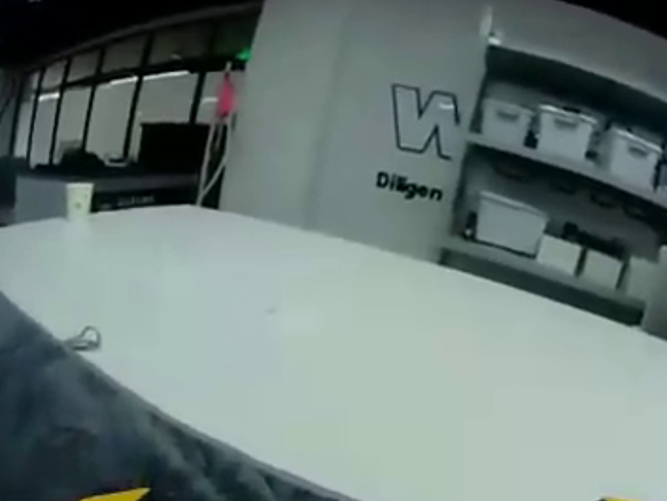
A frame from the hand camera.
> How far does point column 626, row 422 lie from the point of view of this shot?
31.8 centimeters
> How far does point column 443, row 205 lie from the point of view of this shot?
255.4 centimeters
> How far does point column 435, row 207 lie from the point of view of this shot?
257.8 centimeters
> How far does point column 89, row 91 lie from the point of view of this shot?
444.5 centimeters
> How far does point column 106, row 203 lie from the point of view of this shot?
223.8 centimeters
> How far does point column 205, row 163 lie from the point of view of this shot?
285.3 centimeters
